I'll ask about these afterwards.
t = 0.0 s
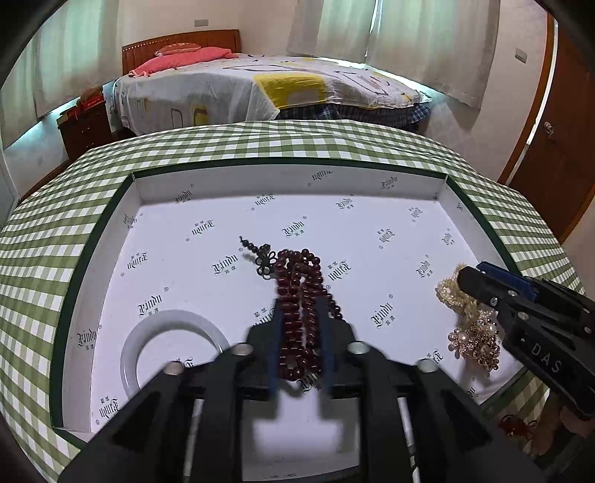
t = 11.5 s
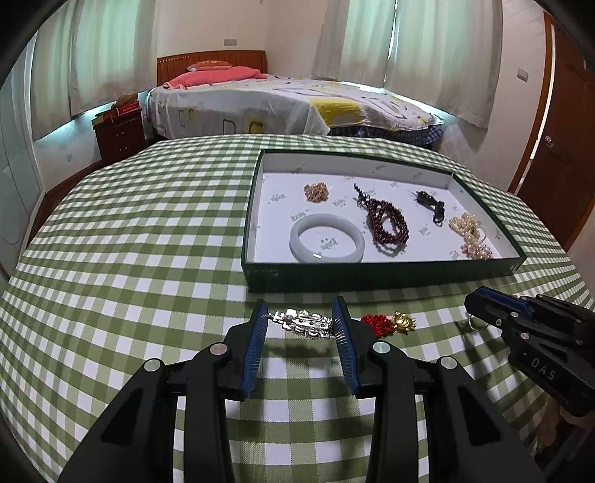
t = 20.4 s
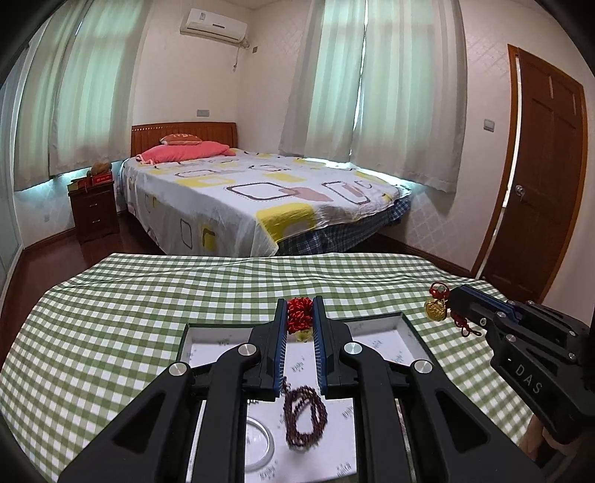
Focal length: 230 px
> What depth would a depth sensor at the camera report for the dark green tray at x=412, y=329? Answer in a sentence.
The dark green tray at x=412, y=329 lies at roughly 30.9 cm from the camera.
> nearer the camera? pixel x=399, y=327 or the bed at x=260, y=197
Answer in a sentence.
Measured from the camera, the closer of pixel x=399, y=327 and the bed at x=260, y=197 is pixel x=399, y=327.
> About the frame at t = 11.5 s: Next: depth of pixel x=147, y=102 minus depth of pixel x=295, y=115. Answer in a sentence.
How much farther pixel x=147, y=102 is than pixel x=295, y=115 from the camera: 88.9 cm.
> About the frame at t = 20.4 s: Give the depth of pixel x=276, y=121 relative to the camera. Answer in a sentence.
The range from the camera to pixel x=276, y=121 is 220.6 cm.
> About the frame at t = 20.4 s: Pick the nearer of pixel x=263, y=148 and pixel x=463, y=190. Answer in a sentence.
Between pixel x=263, y=148 and pixel x=463, y=190, the lens is nearest to pixel x=463, y=190.
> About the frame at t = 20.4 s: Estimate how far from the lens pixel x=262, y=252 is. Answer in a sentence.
Pixel x=262, y=252 has a depth from the camera of 57.6 cm.
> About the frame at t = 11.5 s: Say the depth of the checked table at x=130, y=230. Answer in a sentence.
Along the camera's viewing axis, the checked table at x=130, y=230 is 20.7 cm out.
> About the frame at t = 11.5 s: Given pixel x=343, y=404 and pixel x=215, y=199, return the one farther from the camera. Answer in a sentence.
Comparing pixel x=343, y=404 with pixel x=215, y=199, the object at greater depth is pixel x=215, y=199.
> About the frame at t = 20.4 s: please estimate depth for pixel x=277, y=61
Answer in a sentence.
Pixel x=277, y=61 lies at roughly 192.9 cm from the camera.
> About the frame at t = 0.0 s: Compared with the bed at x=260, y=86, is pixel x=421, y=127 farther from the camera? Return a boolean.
true
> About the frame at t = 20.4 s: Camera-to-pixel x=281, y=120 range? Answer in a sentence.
The range from the camera to pixel x=281, y=120 is 216.9 cm.
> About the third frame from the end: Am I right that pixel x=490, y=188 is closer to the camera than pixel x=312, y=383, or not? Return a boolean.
false
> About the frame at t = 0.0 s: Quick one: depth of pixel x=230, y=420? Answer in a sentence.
The depth of pixel x=230, y=420 is 4.3 cm.
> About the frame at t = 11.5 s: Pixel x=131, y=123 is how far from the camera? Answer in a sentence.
The distance between the lens and pixel x=131, y=123 is 130.8 cm.
